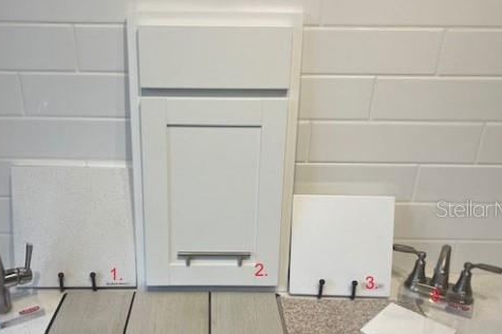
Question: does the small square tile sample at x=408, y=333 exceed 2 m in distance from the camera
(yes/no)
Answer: no

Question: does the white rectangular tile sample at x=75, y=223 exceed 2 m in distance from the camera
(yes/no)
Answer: no

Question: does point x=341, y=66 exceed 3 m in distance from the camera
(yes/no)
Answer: no

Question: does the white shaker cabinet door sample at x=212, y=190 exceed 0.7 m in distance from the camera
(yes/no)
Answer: yes

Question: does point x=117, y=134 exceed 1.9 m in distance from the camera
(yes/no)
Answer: no

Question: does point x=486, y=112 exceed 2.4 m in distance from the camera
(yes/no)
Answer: no

